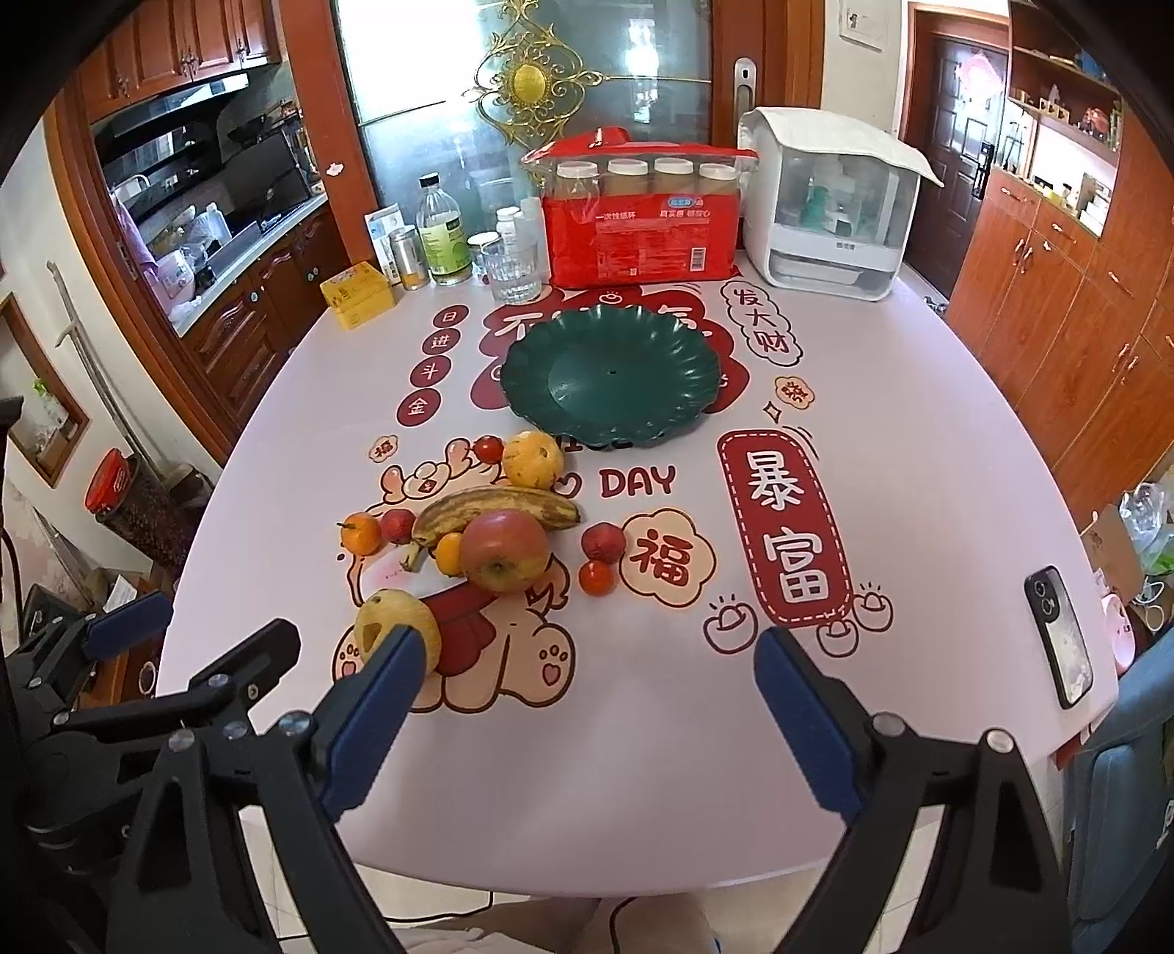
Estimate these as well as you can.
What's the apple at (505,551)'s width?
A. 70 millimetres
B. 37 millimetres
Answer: A
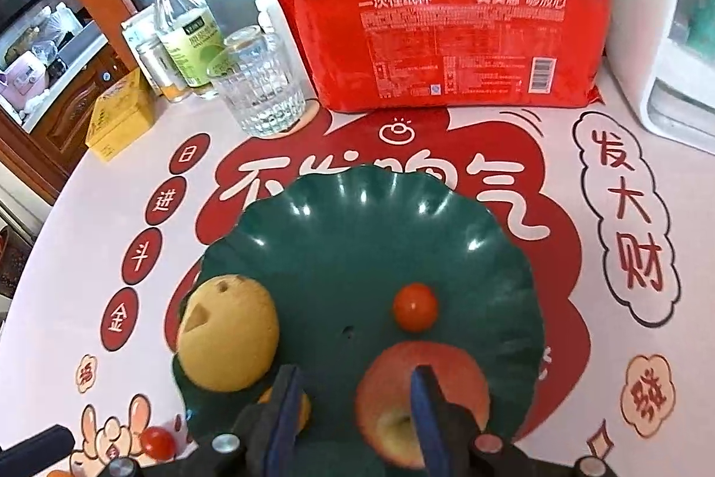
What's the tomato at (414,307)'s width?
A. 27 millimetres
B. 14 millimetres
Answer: A
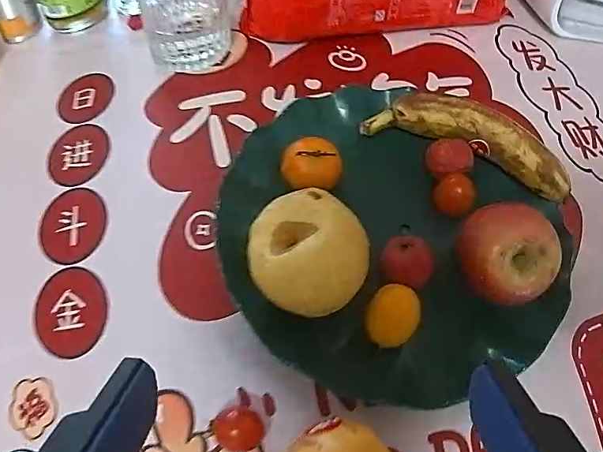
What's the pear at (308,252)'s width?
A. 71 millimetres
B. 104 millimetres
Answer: A
